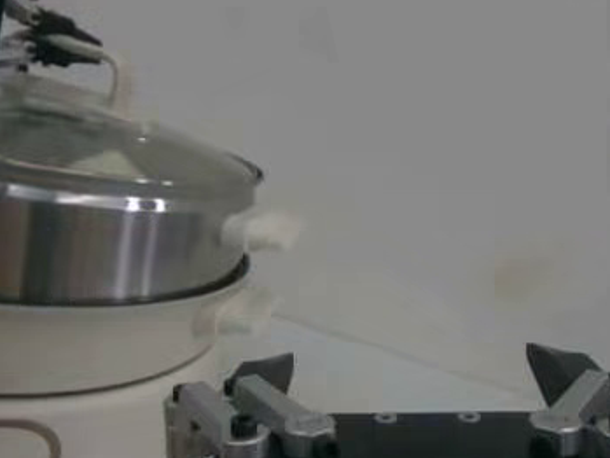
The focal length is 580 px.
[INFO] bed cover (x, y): can't see any bed cover
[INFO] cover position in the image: [86, 149]
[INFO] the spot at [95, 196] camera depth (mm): 326
